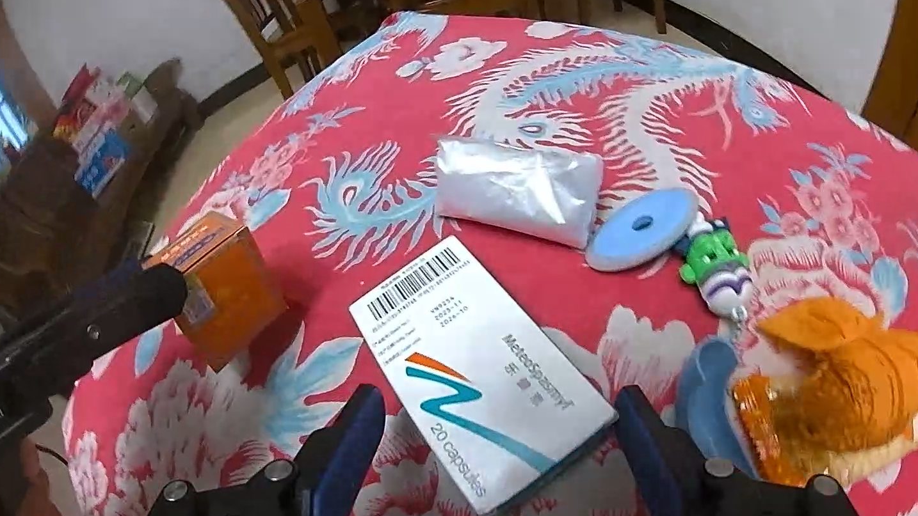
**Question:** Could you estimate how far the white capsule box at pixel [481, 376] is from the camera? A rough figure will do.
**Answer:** 5in

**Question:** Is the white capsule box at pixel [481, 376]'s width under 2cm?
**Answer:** no

